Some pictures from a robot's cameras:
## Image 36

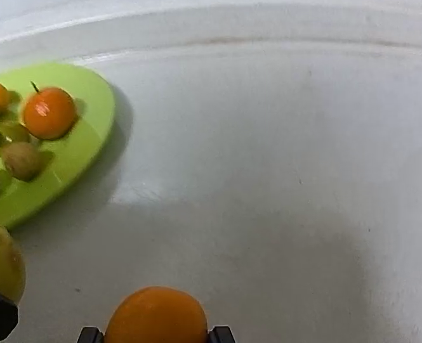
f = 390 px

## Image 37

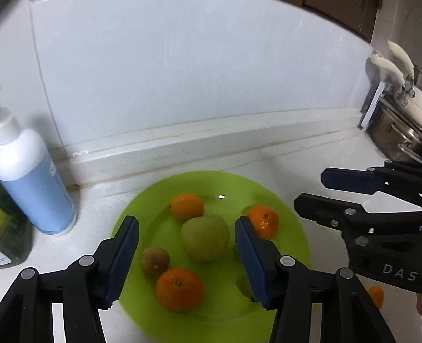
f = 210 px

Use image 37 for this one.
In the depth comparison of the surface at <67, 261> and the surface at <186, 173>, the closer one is the surface at <67, 261>.
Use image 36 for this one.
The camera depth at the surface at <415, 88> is 33.2 cm.
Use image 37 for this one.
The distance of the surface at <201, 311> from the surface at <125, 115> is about 23.4 cm.
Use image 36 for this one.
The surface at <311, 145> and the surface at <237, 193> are 7.1 cm apart.
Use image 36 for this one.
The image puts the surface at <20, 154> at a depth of 23.3 cm.
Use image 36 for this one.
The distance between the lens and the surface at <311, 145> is 26.9 cm.
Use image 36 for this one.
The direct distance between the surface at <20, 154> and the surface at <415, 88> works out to 34.0 cm.
